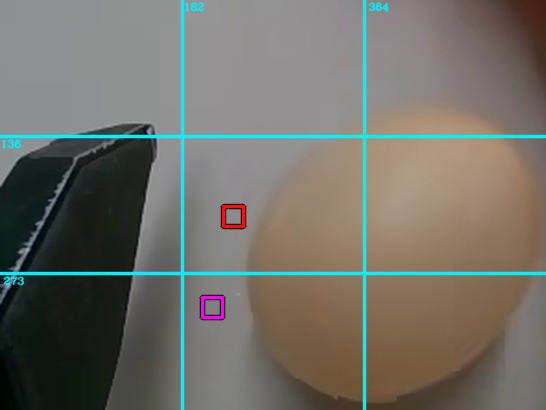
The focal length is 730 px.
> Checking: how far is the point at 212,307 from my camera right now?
120 millimetres
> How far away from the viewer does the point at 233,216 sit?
124 millimetres
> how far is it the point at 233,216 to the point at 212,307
15 millimetres
